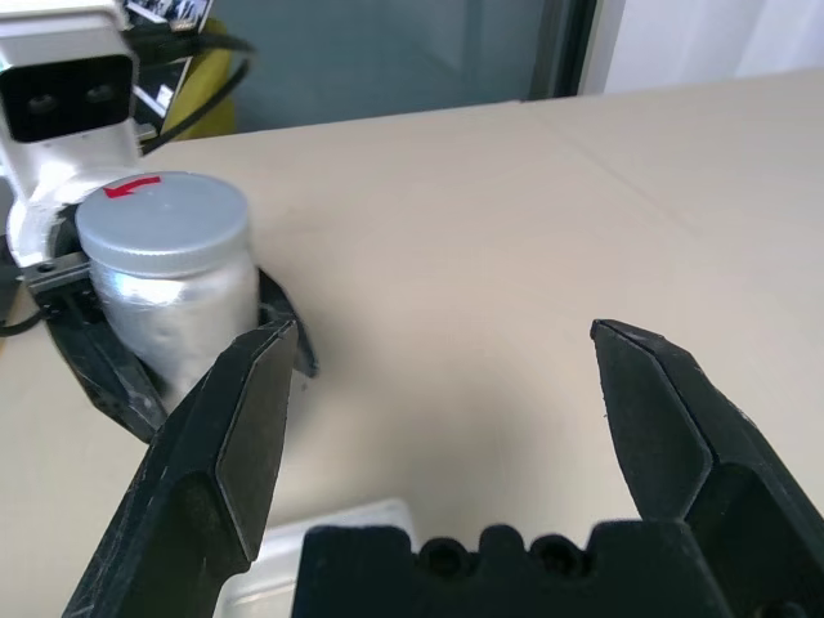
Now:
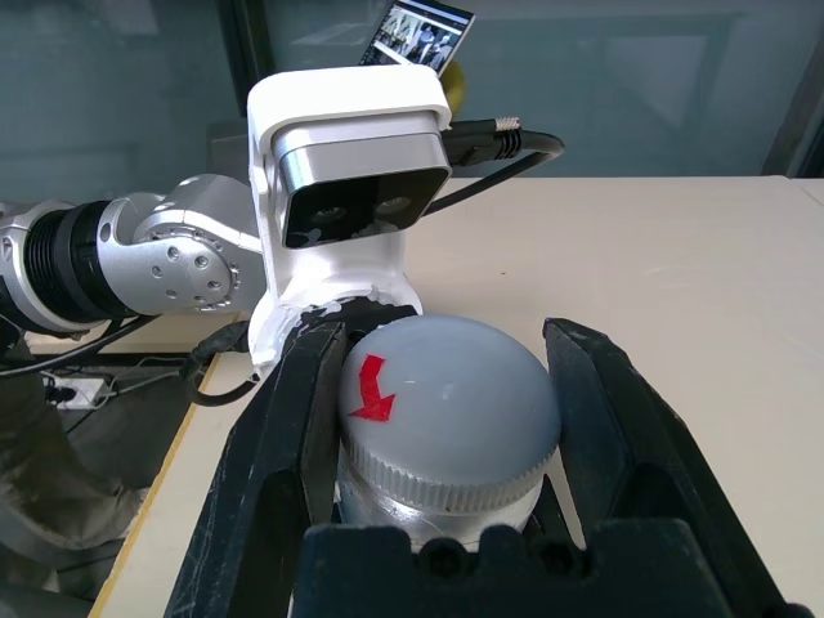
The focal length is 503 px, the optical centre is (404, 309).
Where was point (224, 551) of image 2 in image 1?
on the gripper
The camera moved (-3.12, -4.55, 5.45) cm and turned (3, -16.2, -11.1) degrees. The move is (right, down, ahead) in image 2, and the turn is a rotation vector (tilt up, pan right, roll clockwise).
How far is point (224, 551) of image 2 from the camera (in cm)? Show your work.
In image 1: it moves with the camera, so can't triangulate
Depth: about 6.4 cm
